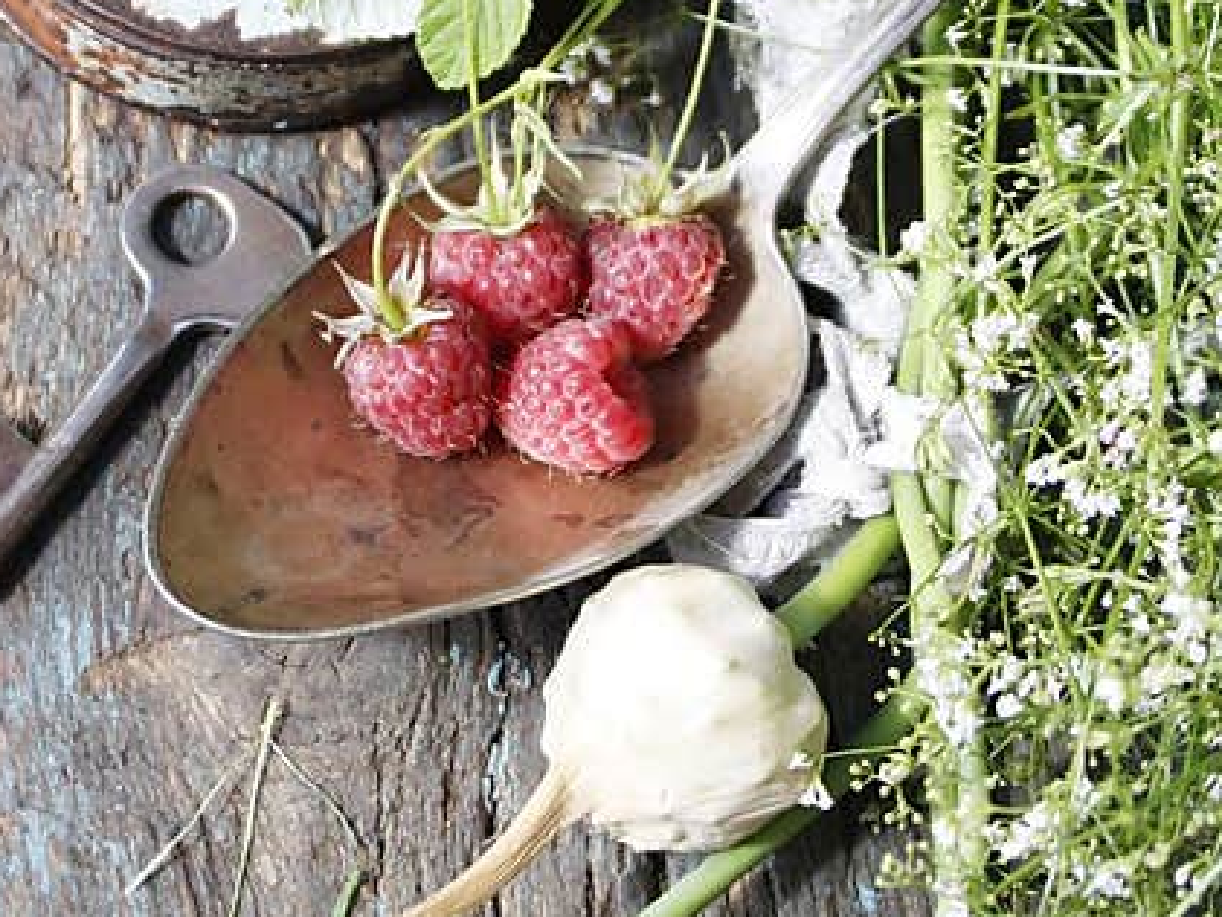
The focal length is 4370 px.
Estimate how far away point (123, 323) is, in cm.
45.2
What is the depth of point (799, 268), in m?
0.440
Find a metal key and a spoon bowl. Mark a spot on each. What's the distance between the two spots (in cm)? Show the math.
Metal key: pixel (163, 317), depth ≈ 44.4 cm
Spoon bowl: pixel (448, 520), depth ≈ 43.3 cm
Gap across the image ≈ 3.5 cm
Depth gap = 44.4 − 43.3 = 1.1 cm
Total distance = √(gap across the image² + depth gap²) = √(3.5² + 1.1²) = 3.7 cm
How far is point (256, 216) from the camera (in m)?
0.451
